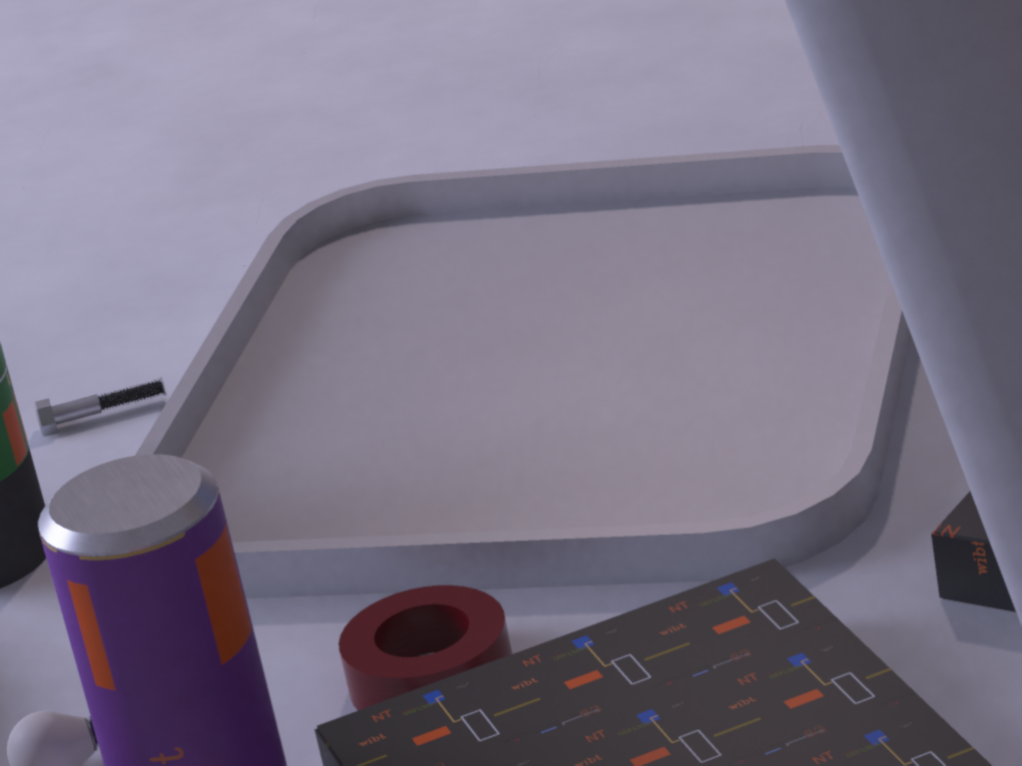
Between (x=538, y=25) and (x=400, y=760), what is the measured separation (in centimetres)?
66.5

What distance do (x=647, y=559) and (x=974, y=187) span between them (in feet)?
1.831

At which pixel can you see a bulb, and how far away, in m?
[51,740], 1.037 m

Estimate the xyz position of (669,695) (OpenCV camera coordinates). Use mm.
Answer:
(49, 96, 990)

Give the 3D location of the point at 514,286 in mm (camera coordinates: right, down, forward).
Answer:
(1, -39, 1316)

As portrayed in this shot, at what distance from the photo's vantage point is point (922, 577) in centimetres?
107.1

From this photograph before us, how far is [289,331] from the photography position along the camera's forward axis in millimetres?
1316

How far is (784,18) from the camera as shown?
1533mm

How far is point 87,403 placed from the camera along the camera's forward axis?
1276 millimetres

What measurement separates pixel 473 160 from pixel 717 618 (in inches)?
18.30

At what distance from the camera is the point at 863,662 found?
0.988 metres

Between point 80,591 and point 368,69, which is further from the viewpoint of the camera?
point 368,69

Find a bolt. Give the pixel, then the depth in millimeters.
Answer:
[91,405], 1276 millimeters

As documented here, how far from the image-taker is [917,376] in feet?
3.923

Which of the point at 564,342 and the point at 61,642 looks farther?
the point at 564,342

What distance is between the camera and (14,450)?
1165 mm

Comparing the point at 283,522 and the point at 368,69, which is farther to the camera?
the point at 368,69

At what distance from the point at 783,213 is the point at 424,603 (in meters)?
0.328

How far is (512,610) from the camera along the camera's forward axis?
43.23 inches
